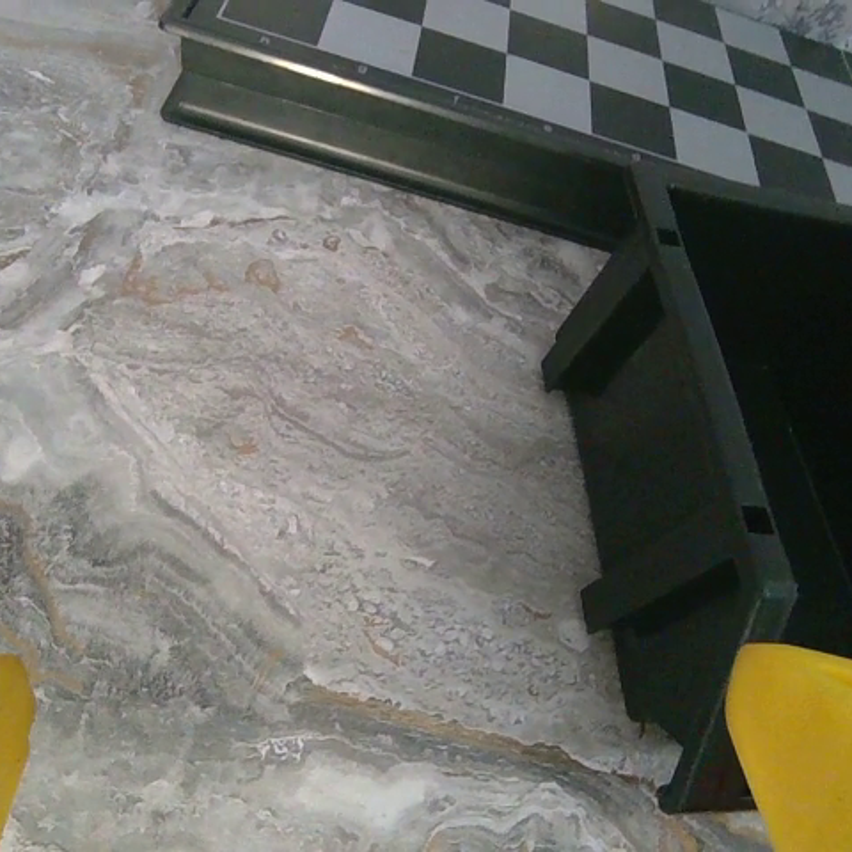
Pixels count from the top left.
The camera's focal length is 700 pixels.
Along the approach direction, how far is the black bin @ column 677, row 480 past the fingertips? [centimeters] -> 9.7 cm forward.
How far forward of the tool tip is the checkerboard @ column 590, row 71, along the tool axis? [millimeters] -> Roughly 290 mm ahead of the tips.
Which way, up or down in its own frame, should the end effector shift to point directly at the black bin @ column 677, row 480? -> To aim directly at the black bin @ column 677, row 480, the end effector must shift, in its own frame, down.
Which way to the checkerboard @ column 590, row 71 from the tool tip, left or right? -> Hmm, right.
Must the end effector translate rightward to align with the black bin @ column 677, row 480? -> Yes.
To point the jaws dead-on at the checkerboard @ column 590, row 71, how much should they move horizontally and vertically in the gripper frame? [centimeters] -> Move the gripper 9.9 cm right and 8.2 cm up.
